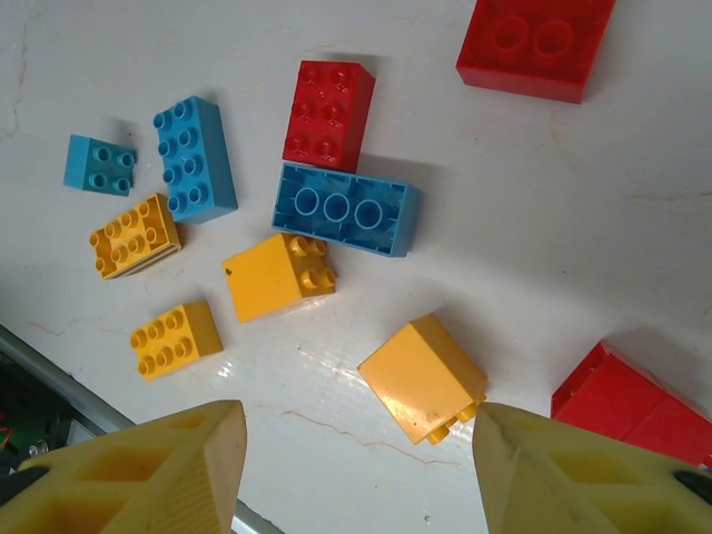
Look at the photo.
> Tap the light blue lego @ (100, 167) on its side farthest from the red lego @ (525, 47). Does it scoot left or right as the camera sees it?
right
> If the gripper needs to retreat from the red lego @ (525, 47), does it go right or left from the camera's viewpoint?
left
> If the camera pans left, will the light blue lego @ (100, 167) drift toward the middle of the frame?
yes
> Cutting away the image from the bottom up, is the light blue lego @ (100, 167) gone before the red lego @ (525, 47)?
yes
